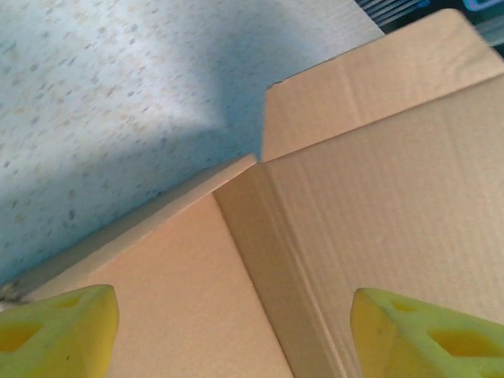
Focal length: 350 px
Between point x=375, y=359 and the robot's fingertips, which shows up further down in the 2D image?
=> point x=375, y=359
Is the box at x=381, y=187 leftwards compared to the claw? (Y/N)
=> N
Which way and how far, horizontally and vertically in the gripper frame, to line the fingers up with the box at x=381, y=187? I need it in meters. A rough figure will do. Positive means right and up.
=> [0.09, -0.03]
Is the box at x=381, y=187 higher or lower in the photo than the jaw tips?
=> higher
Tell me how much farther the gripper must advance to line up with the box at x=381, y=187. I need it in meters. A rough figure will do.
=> 0.13
